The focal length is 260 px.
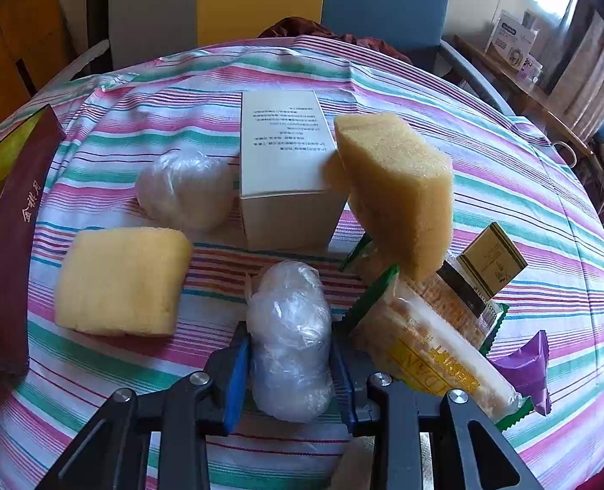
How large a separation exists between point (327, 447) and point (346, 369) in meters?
0.065

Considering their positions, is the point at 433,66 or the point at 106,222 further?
the point at 433,66

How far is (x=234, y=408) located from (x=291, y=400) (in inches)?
1.10

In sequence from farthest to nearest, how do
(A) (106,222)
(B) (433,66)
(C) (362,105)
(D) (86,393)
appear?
(B) (433,66)
(C) (362,105)
(A) (106,222)
(D) (86,393)

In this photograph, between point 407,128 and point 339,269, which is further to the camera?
point 339,269

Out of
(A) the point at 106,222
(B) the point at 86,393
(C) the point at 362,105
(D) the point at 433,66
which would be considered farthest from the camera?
(D) the point at 433,66

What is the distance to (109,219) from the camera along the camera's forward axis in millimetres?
150

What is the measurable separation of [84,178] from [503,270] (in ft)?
1.006

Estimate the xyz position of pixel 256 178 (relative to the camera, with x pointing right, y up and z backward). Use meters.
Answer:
(-0.020, 0.031, -0.115)

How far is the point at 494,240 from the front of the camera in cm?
10.6

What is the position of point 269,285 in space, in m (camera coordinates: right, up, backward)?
(-0.014, -0.017, -0.110)

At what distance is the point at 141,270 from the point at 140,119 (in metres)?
0.191

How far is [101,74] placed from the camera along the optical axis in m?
0.271

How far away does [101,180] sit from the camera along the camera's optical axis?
166 millimetres

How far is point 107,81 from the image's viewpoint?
9.94 inches

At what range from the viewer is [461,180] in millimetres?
210

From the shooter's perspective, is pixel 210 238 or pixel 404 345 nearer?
pixel 404 345

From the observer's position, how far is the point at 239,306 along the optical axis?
13.6cm

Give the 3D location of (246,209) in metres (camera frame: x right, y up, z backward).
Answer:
(-0.025, 0.016, -0.117)

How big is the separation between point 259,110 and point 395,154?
0.091 meters

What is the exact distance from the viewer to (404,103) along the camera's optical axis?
0.847ft

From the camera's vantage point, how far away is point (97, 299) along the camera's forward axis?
0.093m
